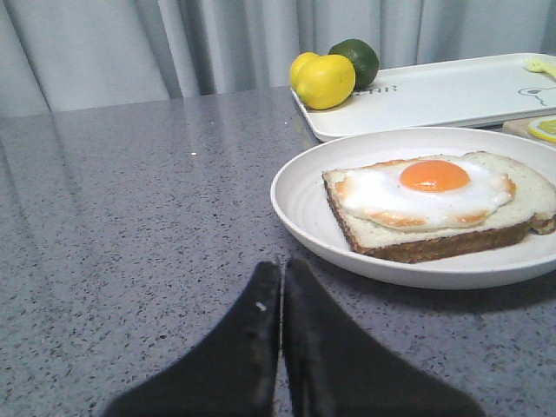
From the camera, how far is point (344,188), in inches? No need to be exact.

11 in

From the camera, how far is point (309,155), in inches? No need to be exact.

13 in

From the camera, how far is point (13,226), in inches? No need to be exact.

14 in

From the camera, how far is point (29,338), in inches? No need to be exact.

9 in

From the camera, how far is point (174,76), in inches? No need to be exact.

27 in

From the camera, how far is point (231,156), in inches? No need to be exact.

17 in

